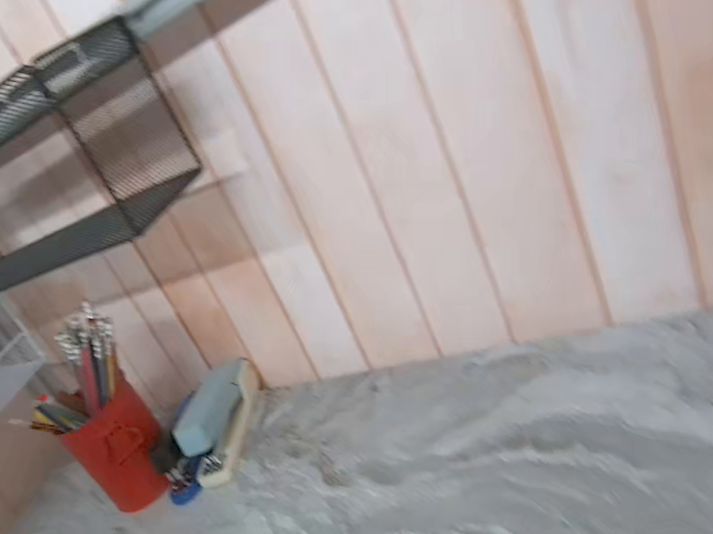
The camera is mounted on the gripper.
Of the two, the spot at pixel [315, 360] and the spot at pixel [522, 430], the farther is the spot at pixel [315, 360].
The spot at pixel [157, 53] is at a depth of 0.563 metres.
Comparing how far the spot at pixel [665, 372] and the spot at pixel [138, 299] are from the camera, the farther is the spot at pixel [138, 299].
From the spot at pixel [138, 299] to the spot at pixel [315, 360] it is 0.232 metres.
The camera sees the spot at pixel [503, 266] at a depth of 0.563 metres.
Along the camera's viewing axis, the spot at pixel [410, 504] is 0.487 metres out.
